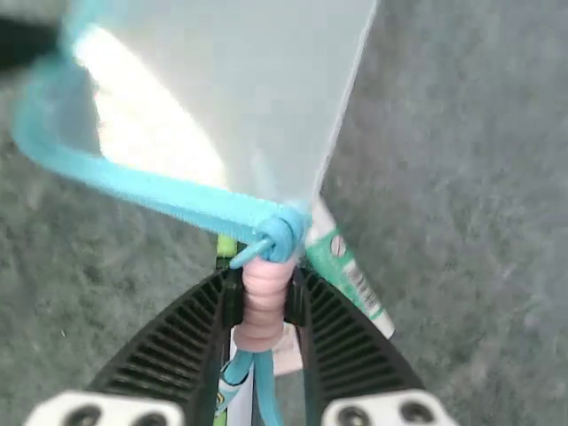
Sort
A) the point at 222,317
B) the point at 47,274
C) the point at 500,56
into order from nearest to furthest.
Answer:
1. the point at 222,317
2. the point at 47,274
3. the point at 500,56

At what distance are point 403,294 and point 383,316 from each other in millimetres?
22

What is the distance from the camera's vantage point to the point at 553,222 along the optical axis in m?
0.231

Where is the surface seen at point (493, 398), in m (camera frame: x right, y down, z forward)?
(0.108, 0.100, 0.217)

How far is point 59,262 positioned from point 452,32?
24.9 centimetres

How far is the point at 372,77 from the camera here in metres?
0.228

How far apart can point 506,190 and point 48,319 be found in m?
0.253

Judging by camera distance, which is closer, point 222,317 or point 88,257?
point 222,317

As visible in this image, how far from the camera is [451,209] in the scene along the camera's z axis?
226 mm

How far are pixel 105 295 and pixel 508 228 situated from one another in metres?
0.221

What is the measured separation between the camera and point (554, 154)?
0.235 metres

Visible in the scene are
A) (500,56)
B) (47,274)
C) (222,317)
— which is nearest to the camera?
(222,317)

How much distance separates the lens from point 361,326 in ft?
0.329

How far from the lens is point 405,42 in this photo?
23.1 centimetres

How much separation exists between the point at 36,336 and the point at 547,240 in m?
0.276

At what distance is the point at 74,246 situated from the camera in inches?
7.93

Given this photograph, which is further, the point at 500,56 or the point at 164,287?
the point at 500,56

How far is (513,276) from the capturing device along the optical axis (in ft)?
0.738

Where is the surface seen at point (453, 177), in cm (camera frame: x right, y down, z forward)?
(9.2, -2.0, 22.8)

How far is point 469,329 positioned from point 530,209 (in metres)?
0.078

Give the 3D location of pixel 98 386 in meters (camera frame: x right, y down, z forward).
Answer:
(-0.038, 0.034, 0.079)

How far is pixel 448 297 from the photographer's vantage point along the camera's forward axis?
0.724 feet

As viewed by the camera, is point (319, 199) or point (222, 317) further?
point (319, 199)
